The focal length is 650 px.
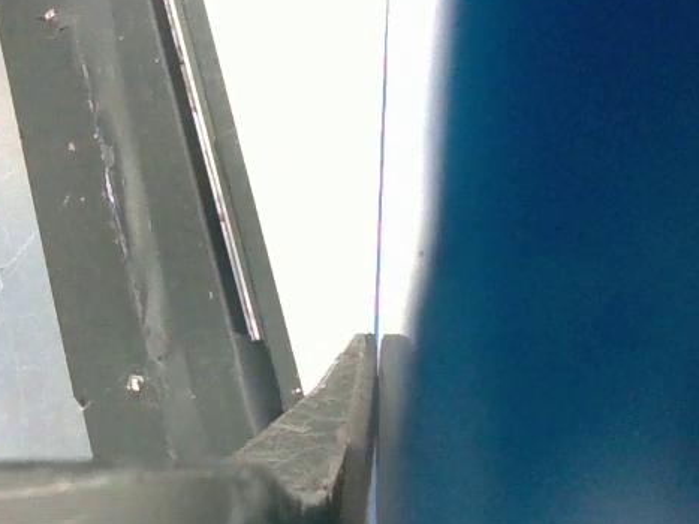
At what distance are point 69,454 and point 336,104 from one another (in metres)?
0.277

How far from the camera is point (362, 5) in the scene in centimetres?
31.6

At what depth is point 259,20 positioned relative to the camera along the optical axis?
34.9 cm

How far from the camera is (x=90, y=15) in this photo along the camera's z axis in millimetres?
413

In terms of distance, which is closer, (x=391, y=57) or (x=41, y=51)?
(x=391, y=57)

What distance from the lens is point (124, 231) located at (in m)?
0.395

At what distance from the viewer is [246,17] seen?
1.159 ft

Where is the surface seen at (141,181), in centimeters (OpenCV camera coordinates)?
(-12.1, -4.7, 38.9)

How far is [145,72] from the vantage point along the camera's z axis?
1.277 feet

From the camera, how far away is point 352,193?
318 millimetres

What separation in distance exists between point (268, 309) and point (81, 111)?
7.34 inches

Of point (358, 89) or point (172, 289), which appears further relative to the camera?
point (172, 289)

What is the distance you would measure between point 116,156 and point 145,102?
0.126ft

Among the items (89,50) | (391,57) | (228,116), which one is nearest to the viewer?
(391,57)

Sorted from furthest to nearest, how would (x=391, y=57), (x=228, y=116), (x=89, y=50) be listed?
(x=89, y=50)
(x=228, y=116)
(x=391, y=57)

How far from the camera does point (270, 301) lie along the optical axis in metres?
0.343

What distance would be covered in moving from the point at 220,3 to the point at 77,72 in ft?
0.383

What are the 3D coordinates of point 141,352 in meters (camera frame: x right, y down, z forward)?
(-0.120, 0.053, 0.386)

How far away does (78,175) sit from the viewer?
41.6cm

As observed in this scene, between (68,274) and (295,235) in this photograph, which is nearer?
(295,235)

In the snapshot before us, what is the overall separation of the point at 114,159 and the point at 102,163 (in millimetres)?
11

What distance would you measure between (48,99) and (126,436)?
221 mm

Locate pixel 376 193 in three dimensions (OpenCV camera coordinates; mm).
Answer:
(13, -32, 311)
